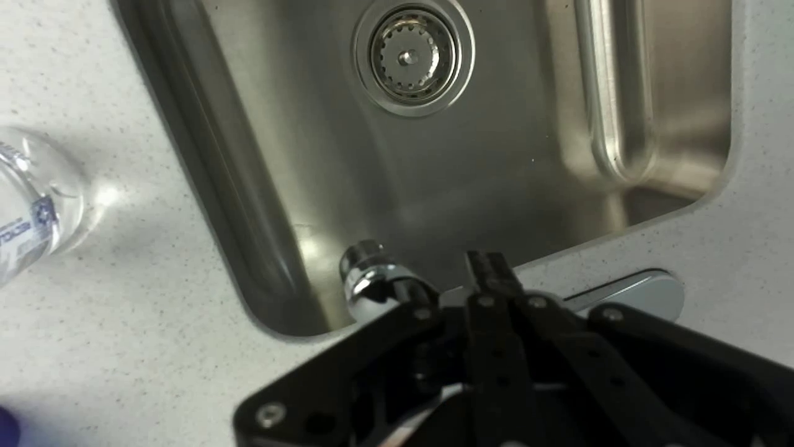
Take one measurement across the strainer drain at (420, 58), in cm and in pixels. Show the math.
Real size ≈ 11.5 cm
Edges: (355, 58), (473, 58)
Size in the image = 473 - 355 = 118 px
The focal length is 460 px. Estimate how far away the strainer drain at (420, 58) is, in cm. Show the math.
Distance from the camera = focal length × real size / size in the image = 460 × 11.5 / 118 = 44.8 cm
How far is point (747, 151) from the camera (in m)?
0.346
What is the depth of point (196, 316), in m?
0.292
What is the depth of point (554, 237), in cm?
39.8
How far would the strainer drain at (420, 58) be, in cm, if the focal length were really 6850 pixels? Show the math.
Distance from the camera = focal length × real size / size in the image = 6850 × 11.5 / 118 = 667.6 cm
